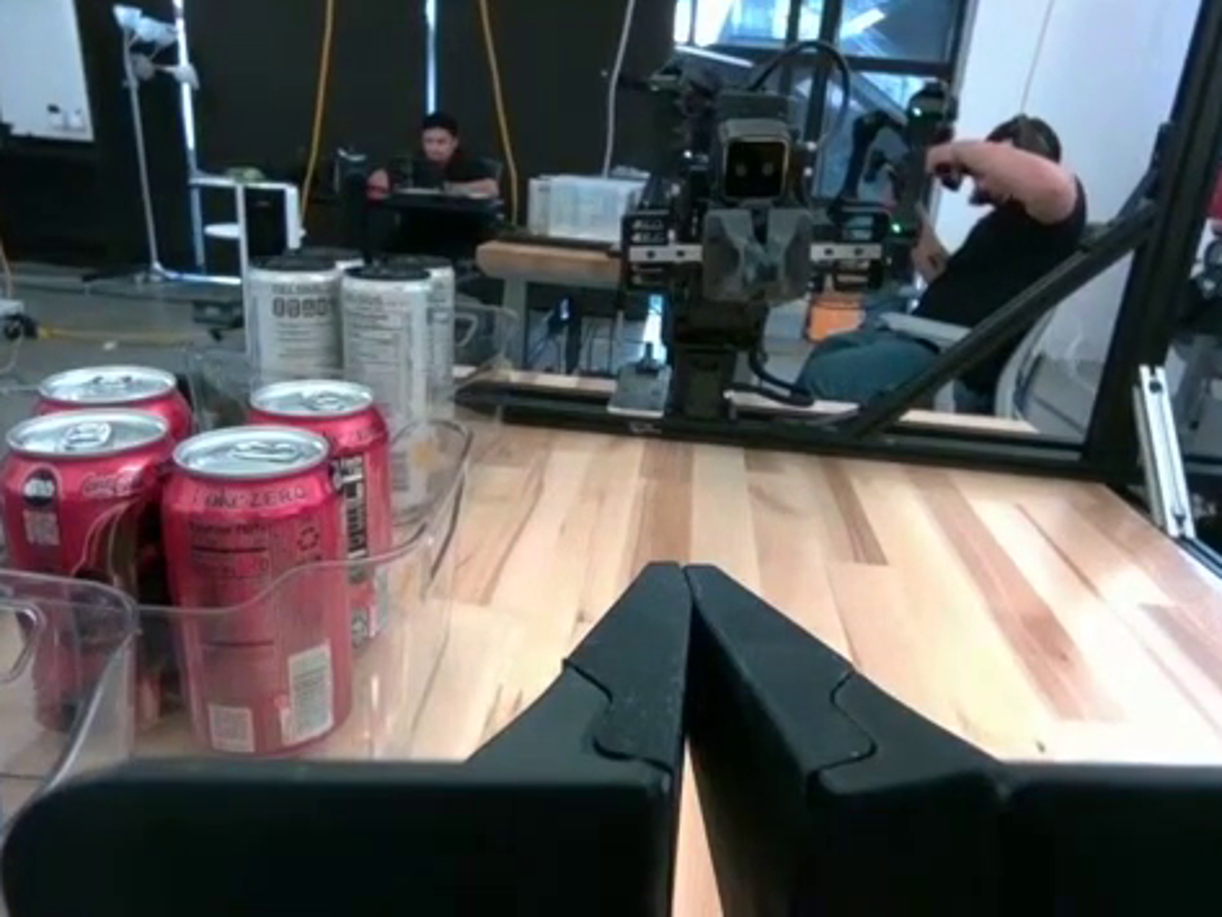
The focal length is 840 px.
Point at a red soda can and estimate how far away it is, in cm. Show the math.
Location: (251, 502)
Endpoints: (175, 598), (342, 582)
Apparent size = √((342 - 175)² + (598 - 582)²) = 168 px
True size ≈ 6.0 cm
Distance = focal length × true size / apparent size = 840 × 6.0 / 168 = 30.0 cm
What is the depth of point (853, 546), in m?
0.480
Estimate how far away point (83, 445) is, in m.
0.306
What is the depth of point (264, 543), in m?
0.300
